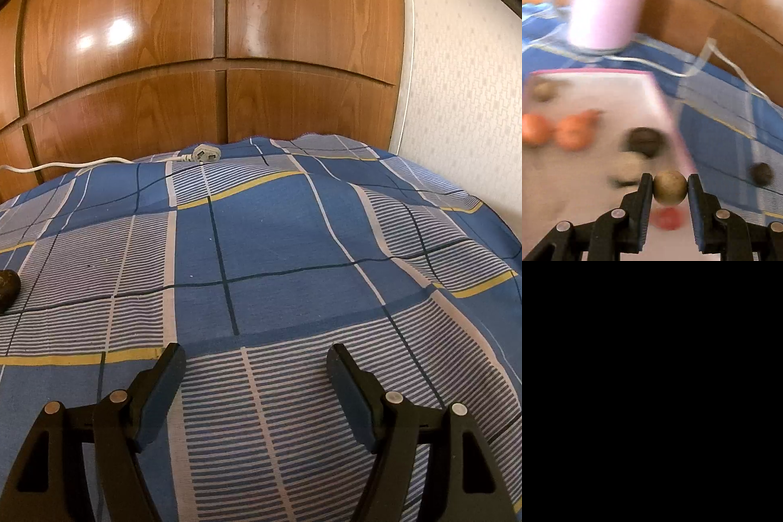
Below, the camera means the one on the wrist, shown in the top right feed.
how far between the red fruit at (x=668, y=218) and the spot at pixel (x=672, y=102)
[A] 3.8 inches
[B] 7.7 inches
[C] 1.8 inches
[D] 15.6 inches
[B]
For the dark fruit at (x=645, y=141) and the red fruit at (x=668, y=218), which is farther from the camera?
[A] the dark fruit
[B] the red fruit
[A]
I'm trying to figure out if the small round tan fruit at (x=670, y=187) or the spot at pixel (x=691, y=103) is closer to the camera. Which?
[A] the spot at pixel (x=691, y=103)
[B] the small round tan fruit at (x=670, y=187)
[B]
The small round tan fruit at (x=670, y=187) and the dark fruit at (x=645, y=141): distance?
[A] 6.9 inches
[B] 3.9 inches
[B]
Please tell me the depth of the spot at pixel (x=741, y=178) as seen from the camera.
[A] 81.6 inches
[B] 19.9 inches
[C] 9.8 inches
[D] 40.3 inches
[C]
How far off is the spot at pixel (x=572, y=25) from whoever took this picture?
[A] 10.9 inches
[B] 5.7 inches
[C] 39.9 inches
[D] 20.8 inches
[A]
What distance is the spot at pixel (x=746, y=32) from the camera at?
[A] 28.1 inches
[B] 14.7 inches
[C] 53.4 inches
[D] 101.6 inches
[B]
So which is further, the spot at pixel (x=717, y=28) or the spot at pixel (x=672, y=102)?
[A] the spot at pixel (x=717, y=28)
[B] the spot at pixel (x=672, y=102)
[A]
